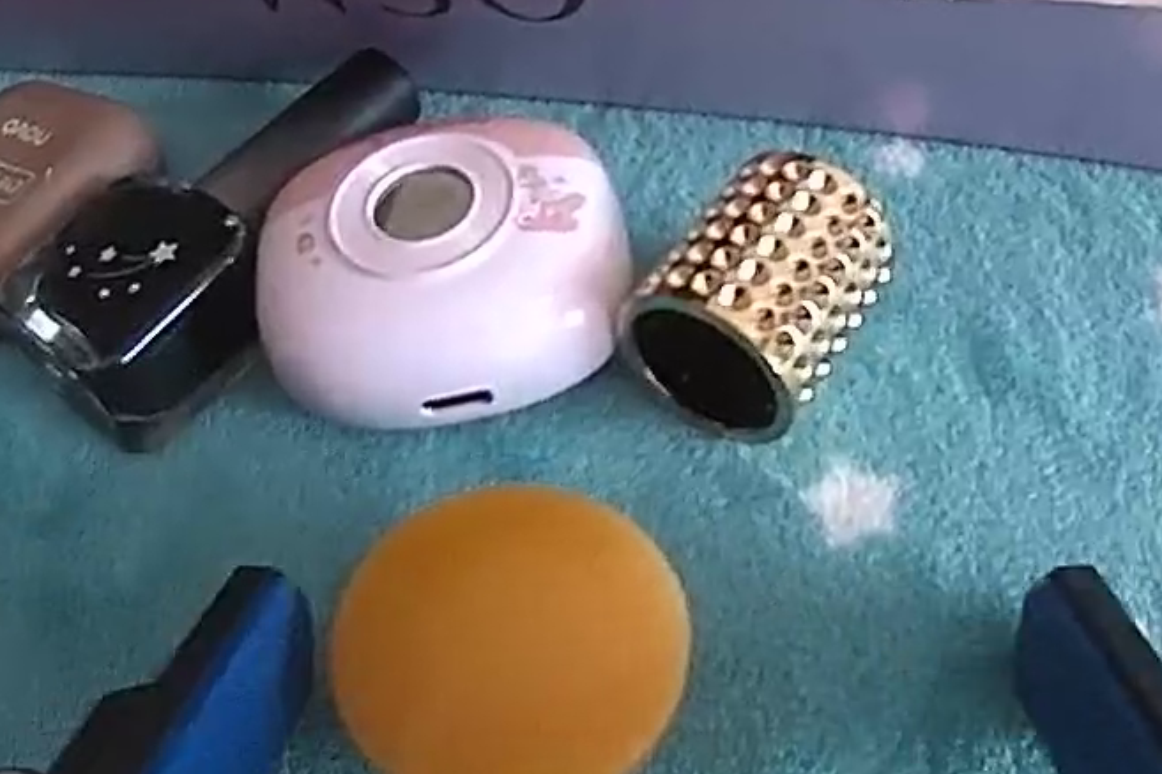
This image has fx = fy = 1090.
1. To keep the orange disc-shaped puff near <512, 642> from colliding with the studded gold cylinder near <766, 290>, which sideways direction in the image should it not be moved, right or left?
right
2. If objects were handed over in order from the top of the image to the bottom, which of the studded gold cylinder near <766, 290> or the orange disc-shaped puff would be handed over first?
the studded gold cylinder
3. To drag a selection box from the center of the studded gold cylinder near <766, 290> to the center of the orange disc-shaped puff in top-origin pixel coordinates, would the y displacement be negative or positive?
positive
4. Pick the item nearer the photo's right edge: the studded gold cylinder near <766, 290> or the orange disc-shaped puff?
the studded gold cylinder
